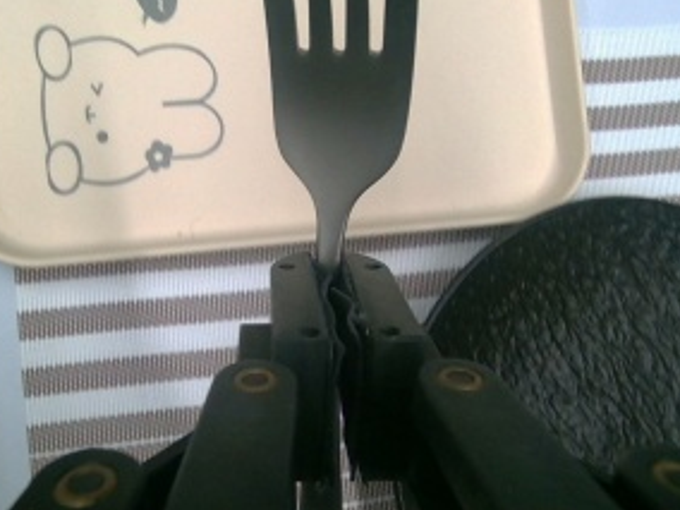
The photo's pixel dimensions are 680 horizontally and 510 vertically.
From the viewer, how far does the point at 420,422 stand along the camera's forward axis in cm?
6.9

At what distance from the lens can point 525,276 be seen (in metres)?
0.23

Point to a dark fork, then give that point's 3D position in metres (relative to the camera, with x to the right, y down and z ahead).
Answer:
(345, 85), at (0.001, -0.031, 0.097)

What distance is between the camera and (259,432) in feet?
0.20

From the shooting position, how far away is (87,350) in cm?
19.8

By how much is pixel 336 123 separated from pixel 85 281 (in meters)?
0.15

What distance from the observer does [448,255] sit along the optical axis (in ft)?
0.79

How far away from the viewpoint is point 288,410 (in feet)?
0.21

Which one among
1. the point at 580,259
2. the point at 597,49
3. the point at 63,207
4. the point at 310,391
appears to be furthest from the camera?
the point at 597,49

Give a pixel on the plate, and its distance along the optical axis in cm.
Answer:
(635, 324), 24.9 cm

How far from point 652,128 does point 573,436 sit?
5.99 inches

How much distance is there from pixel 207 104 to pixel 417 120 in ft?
0.30

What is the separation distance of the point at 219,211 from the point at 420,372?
6.17 inches

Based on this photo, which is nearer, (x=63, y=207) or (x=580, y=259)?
(x=63, y=207)

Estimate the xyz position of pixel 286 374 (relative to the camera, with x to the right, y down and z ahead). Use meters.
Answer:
(-0.008, 0.017, 0.072)

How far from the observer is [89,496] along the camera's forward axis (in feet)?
0.16

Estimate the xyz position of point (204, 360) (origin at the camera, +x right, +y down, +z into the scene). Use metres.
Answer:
(-0.056, 0.044, 0.210)

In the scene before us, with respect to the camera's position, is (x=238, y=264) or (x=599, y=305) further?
(x=599, y=305)

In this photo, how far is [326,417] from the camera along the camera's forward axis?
7.7 centimetres
